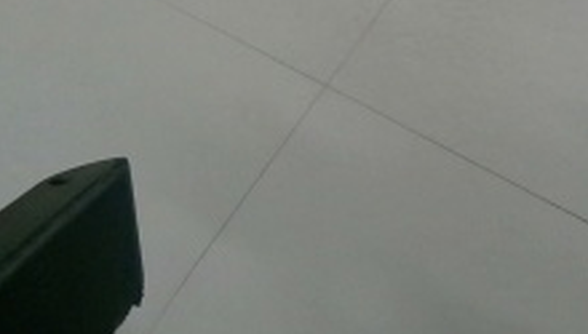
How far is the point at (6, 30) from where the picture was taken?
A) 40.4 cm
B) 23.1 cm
B
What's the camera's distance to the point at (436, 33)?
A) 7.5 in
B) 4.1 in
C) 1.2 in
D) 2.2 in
A
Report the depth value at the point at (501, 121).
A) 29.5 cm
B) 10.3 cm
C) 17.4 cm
C
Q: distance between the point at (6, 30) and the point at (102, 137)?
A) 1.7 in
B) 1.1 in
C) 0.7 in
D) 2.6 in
D
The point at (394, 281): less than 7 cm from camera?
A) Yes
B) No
B
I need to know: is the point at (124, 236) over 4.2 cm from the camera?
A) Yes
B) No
A
